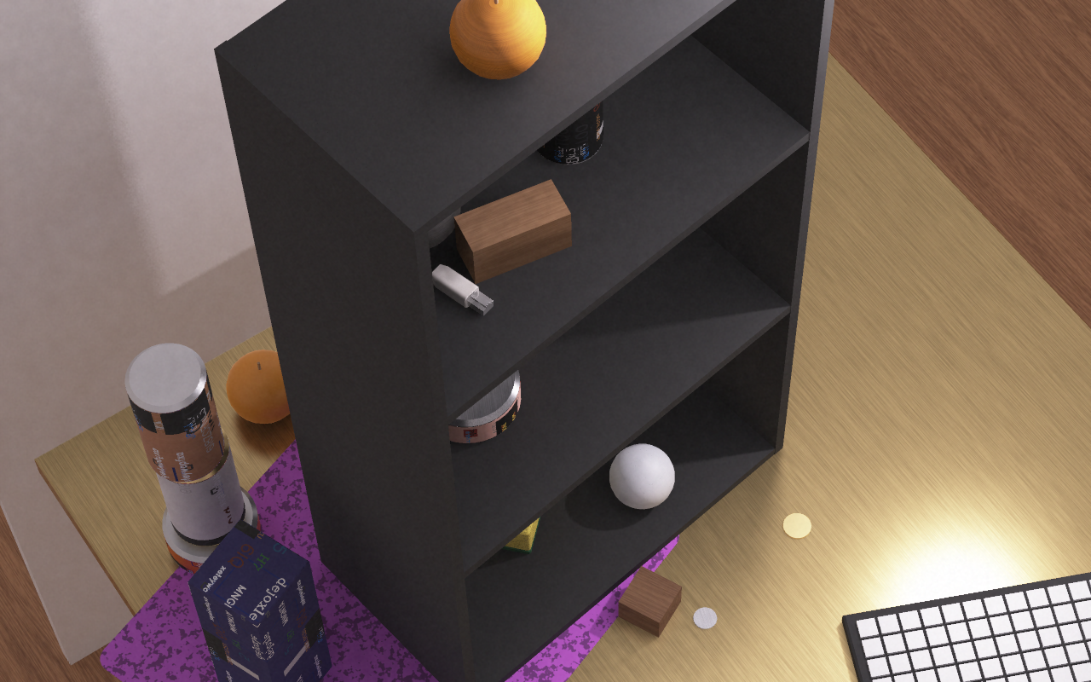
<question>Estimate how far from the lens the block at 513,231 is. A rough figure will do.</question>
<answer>About 1.8 m</answer>
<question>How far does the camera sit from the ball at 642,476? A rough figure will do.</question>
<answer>About 2.2 m</answer>
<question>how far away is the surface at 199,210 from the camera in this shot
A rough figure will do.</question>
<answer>About 2.6 m</answer>
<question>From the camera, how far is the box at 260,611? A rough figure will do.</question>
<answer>About 2.0 m</answer>
